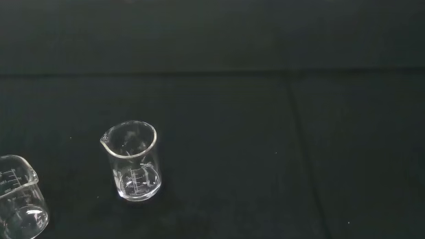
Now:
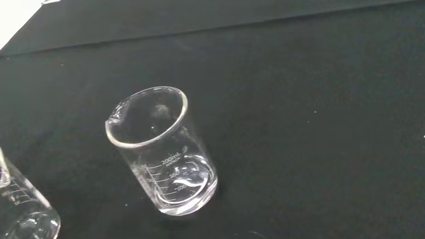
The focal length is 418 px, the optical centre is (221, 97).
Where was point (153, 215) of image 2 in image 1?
[120, 202]
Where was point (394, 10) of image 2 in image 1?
[259, 75]
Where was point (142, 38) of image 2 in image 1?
[78, 73]
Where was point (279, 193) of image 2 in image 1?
[200, 186]
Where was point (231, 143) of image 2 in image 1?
[165, 156]
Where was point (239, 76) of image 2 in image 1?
[163, 111]
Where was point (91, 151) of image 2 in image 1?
[58, 161]
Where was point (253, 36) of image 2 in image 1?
[169, 81]
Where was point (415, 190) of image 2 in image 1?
[272, 182]
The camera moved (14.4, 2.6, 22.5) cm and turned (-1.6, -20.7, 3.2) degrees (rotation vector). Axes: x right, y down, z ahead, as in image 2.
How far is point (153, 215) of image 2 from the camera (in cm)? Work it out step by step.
In image 1: (120, 202)
Lens distortion: small
Without the rotation = (120, 202) rotated by (1.6, 20.7, -3.2) degrees = (279, 189)
Parallax in x = 279 - 153 = 126 px
Pixels from centre = 279 - 221 = 58 px
Depth = (focal length * move right - pixels from centre * move ahead) / parallax = (418 * 14.4 - 58 * 22.5) / 126 = (6019.2 - 1305) / 126 = 4714.2 / 126 = 37.4 cm
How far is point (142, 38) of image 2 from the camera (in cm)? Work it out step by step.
In image 1: (78, 73)
Lens distortion: small
Without the rotation = (78, 73) rotated by (1.6, 20.7, -3.2) degrees = (233, 66)
Parallax in x = 233 - 142 = 91 px
Pixels from centre = 233 - 221 = 12 px
Depth = (focal length * move right - pixels from centre * move ahead) / parallax = (418 * 14.4 - 12 * 22.5) / 91 = (6019.2 - 270) / 91 = 5749.2 / 91 = 63.2 cm
